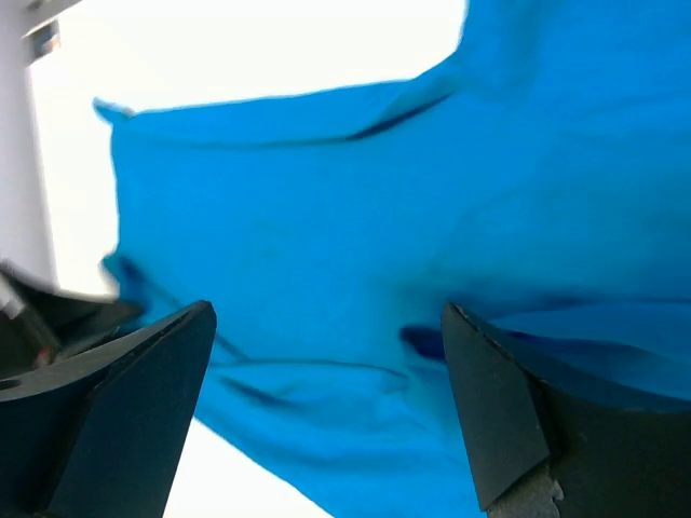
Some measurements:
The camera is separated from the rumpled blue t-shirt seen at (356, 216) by 26 centimetres.
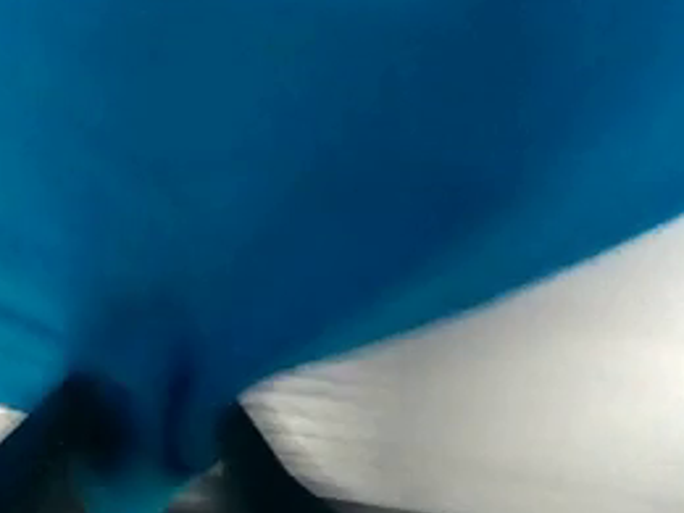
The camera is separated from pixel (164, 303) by 13 centimetres.
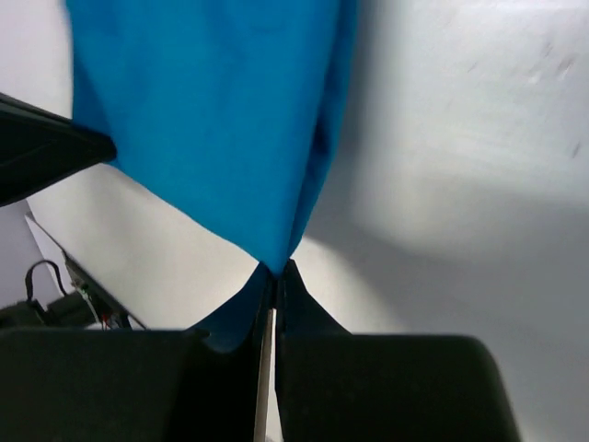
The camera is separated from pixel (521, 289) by 13 centimetres.
